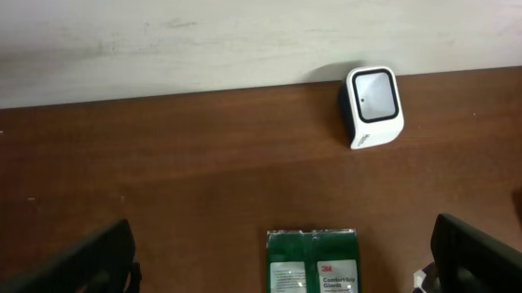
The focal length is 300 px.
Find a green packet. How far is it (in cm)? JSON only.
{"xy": [314, 266], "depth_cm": 44.9}
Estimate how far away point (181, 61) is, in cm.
45.9
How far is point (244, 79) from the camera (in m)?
0.54
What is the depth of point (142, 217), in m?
0.45
